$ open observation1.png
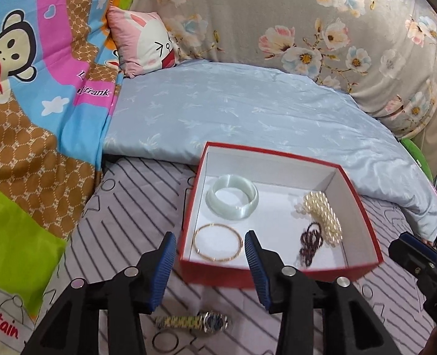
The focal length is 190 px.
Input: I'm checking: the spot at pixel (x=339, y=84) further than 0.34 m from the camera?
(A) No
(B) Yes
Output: B
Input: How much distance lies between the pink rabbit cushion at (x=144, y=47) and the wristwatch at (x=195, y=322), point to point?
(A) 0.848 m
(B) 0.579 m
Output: A
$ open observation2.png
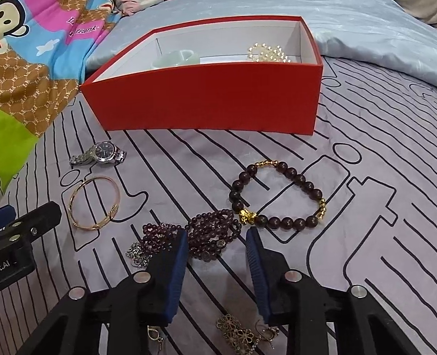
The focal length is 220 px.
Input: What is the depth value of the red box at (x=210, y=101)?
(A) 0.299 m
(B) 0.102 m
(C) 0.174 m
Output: C
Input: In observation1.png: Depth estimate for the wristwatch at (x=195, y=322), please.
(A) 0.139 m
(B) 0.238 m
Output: A
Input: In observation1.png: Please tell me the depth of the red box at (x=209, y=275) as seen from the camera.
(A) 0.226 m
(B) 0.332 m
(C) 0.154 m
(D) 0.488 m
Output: C
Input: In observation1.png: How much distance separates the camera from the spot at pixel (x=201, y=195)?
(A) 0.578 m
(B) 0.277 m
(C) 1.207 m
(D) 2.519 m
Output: B
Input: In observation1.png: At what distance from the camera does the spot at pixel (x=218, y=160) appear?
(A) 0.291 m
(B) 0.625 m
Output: A
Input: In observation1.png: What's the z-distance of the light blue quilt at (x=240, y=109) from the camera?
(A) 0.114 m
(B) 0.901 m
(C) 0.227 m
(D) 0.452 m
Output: D
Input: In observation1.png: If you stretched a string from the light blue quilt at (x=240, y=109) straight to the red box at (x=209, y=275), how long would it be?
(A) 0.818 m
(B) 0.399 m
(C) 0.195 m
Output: B
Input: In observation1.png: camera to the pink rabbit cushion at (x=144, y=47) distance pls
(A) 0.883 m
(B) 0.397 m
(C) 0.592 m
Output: C
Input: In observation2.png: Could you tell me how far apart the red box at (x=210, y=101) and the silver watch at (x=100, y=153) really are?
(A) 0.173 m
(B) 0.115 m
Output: B
